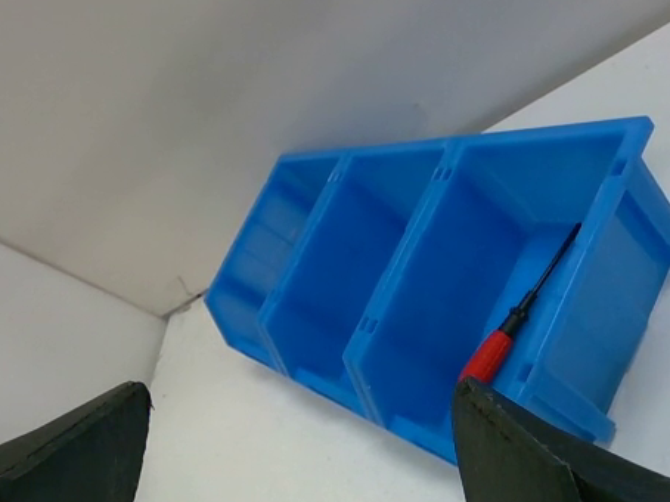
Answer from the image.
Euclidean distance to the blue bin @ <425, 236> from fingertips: 32 cm
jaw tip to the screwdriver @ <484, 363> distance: 33 cm
